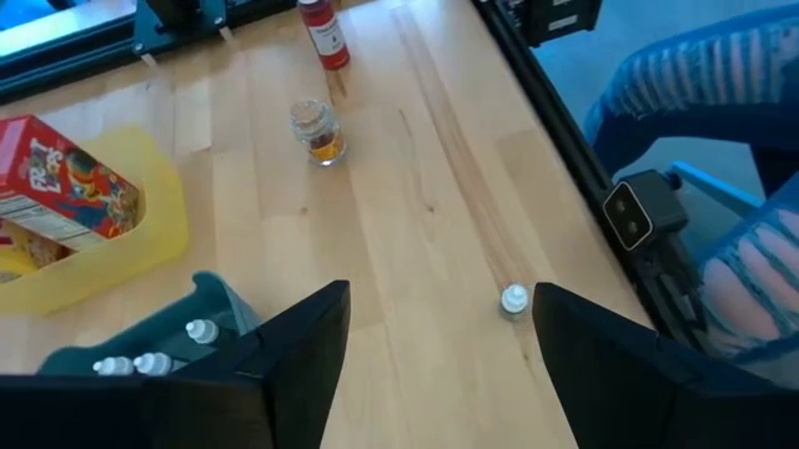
With respect to the gripper tips, the lateral displacement of the yellow tray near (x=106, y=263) is 266 millimetres left.
The axial distance from the jaws to the yellow tray is 215 millimetres.
